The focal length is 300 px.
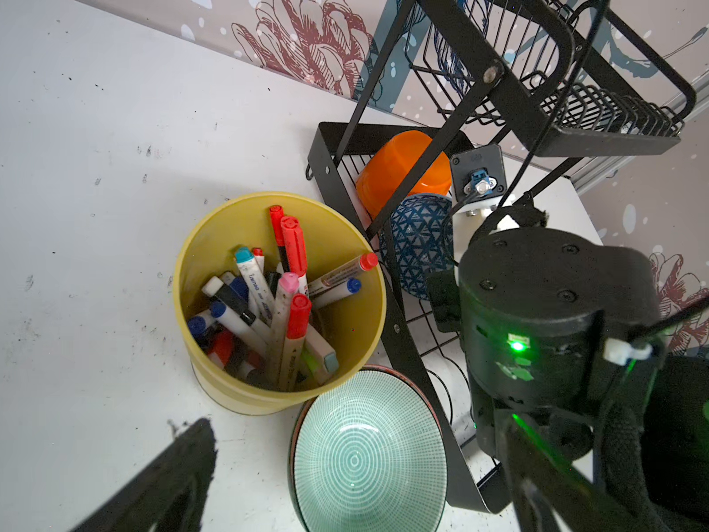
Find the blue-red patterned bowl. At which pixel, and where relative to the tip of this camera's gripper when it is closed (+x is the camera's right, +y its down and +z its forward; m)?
(416, 244), offset (0.069, -0.071, 0.234)

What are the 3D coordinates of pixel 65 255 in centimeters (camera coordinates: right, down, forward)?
(-25.4, -0.9, 26.4)

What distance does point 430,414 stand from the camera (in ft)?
0.78

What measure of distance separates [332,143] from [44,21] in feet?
1.21

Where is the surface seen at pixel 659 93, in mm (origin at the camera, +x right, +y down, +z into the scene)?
(637, -337, 612)

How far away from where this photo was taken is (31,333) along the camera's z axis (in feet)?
0.77

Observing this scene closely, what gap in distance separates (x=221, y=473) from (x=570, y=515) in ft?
0.83

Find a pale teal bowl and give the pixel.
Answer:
[370,459]

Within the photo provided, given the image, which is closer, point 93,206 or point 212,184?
point 93,206

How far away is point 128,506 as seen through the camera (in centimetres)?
6.4

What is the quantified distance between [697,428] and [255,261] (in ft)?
0.79

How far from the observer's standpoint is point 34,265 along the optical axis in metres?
0.25

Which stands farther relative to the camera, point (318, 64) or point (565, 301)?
point (318, 64)

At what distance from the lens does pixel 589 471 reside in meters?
0.35

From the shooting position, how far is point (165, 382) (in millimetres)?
253

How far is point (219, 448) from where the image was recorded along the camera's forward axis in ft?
0.83

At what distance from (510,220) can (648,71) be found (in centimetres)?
70.4

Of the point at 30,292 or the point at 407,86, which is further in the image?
the point at 407,86

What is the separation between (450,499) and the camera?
26.9 centimetres
